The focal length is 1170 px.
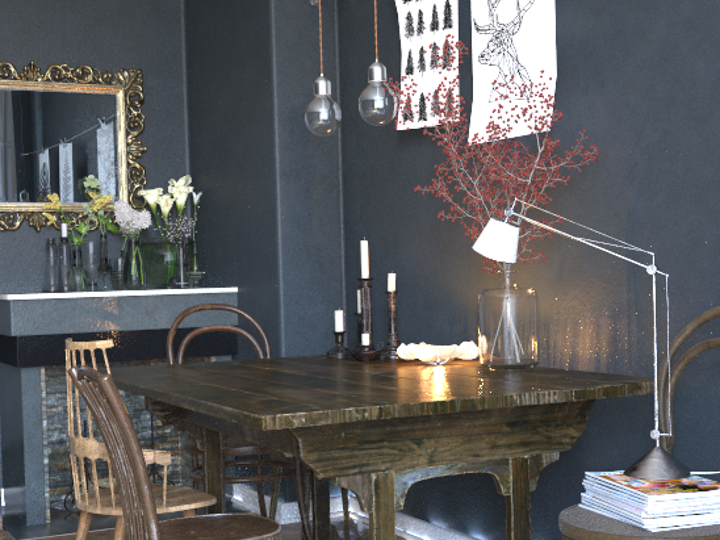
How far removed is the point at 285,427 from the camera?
2450 mm

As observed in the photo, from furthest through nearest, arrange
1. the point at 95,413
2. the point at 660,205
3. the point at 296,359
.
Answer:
1. the point at 296,359
2. the point at 660,205
3. the point at 95,413

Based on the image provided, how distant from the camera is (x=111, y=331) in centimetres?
500

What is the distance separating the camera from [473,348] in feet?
11.9

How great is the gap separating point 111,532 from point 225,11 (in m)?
2.33

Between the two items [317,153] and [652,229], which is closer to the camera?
[652,229]

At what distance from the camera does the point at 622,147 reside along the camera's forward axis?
3.29 meters

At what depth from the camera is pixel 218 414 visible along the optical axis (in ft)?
8.74

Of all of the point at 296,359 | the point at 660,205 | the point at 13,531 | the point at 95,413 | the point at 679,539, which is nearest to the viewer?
the point at 679,539

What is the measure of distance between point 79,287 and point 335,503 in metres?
1.60

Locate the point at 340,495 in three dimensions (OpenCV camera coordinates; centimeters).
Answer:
(-8, 96, 490)

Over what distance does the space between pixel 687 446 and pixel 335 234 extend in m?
2.17

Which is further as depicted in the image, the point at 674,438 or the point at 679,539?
the point at 674,438

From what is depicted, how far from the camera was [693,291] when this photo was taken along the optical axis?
3.05m

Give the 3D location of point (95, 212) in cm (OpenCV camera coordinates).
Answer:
(-123, -27, 546)

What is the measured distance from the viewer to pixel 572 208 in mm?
3507

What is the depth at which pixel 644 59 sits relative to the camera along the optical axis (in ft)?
10.5

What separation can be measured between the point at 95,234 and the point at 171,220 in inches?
15.0

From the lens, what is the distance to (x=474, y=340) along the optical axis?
13.2 ft

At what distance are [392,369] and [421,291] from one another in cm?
90

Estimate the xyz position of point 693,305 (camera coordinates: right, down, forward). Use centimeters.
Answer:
(88, 9, 305)

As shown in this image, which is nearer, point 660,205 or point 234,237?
point 660,205

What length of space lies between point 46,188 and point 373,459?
320 centimetres
